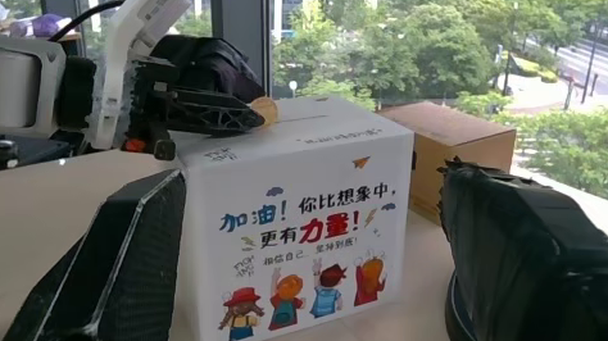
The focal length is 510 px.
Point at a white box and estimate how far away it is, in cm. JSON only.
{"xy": [298, 219], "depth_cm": 34.8}
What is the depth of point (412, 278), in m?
0.427
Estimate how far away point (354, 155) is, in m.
0.352
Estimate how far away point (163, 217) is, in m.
0.086
